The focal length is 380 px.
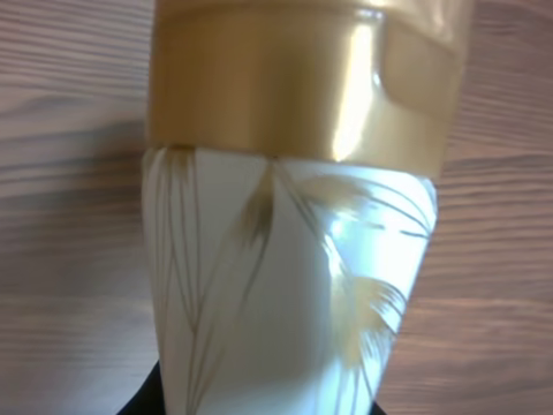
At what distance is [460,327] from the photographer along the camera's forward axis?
310 millimetres

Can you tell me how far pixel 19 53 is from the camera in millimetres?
187

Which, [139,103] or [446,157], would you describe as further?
[446,157]

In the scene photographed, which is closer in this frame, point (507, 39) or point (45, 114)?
point (45, 114)

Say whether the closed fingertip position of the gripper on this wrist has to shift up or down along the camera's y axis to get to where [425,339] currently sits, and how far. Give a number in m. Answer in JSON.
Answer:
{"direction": "down", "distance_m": 0.069}

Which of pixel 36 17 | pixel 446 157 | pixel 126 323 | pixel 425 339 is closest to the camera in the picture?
pixel 36 17

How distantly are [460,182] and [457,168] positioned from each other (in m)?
0.011

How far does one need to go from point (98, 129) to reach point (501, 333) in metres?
0.346

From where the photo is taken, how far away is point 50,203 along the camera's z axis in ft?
0.663

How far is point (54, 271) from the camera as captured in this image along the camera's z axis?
0.208m

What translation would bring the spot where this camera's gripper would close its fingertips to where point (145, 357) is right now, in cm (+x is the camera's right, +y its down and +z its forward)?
(-7.5, 6.3, 13.9)

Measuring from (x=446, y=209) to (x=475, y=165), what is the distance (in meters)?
0.039

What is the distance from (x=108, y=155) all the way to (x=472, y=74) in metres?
0.254

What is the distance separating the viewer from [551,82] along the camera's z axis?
301 mm

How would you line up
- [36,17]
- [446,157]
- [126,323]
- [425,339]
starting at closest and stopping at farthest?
[36,17] < [126,323] < [446,157] < [425,339]

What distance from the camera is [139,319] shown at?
0.228 metres

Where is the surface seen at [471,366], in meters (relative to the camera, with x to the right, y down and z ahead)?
(0.160, 0.131, 0.321)

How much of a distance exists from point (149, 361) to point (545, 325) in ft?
1.081

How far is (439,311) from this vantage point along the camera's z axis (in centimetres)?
30.1

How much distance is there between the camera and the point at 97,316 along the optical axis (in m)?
0.220

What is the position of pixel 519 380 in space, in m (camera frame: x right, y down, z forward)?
(0.209, 0.150, 0.341)

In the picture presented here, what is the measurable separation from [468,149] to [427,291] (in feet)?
0.359

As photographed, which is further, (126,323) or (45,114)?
(126,323)

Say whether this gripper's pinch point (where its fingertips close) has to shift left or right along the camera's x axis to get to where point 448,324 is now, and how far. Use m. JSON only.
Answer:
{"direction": "right", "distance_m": 0.145}

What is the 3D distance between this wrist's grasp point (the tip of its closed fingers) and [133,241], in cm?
14.8

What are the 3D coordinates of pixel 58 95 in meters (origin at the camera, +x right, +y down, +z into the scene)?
(-0.121, -0.062, 0.196)

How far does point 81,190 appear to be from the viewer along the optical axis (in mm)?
207
